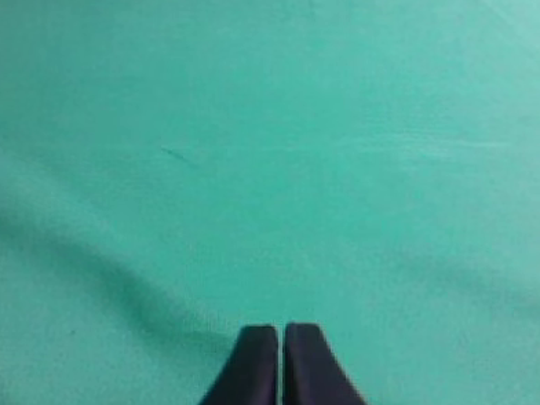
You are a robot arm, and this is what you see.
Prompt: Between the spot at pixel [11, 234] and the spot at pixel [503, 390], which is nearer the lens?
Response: The spot at pixel [503, 390]

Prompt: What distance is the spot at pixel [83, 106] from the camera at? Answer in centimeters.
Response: 36.9 centimeters

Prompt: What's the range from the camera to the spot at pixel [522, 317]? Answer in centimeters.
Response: 27.9 centimeters

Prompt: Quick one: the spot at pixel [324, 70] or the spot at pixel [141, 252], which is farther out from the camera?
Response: The spot at pixel [324, 70]

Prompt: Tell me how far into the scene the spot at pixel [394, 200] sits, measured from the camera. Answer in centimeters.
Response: 32.4 centimeters

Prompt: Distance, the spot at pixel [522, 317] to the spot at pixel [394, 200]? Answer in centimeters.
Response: 7.9 centimeters

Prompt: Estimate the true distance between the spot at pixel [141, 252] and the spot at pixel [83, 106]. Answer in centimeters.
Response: 11.3 centimeters

